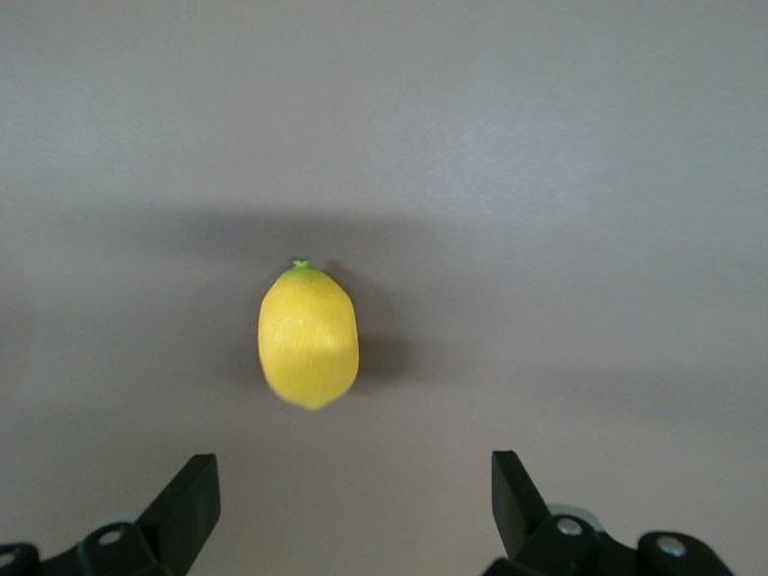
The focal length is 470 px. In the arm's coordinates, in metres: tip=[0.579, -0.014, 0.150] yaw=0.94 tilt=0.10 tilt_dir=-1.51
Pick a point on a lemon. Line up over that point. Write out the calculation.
Lemon: at (307, 327)
Where the gripper would land: (385, 338)
Error right in the picture ≈ -0.042 m
Error up in the picture ≈ 0.020 m
Picture right, in the arm's axes = (cos(yaw), sin(yaw)) = (cos(0.94), sin(0.94)) = (0.590, 0.808)
Picture up, in the arm's axes = (-sin(yaw), cos(yaw)) = (-0.808, 0.590)
Move = error right × picture right + error up × picture up = -0.042 × (0.590, 0.808) + 0.020 × (-0.808, 0.590) = (-0.041, -0.022) m
New position = tip + move = (0.579, -0.014) + (-0.041, -0.022) = (0.538, -0.036) m
Length of the move = √((-0.041)² + (-0.022)²) = 0.047 m
Lined up before the move (within 0.02 m)? 0.047 ≥ 0.02, so no
